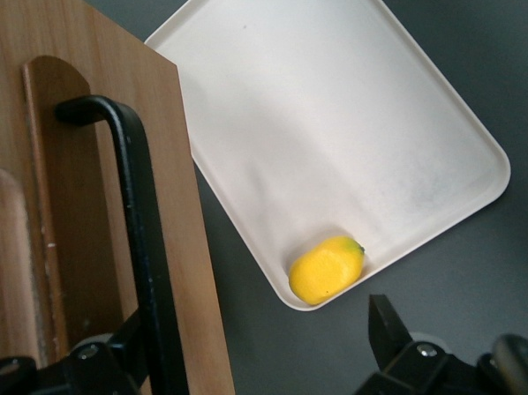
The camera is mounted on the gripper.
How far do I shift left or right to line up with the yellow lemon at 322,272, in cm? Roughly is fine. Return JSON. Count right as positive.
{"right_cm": 4}
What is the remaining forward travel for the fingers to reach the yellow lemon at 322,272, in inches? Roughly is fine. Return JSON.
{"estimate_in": 7}
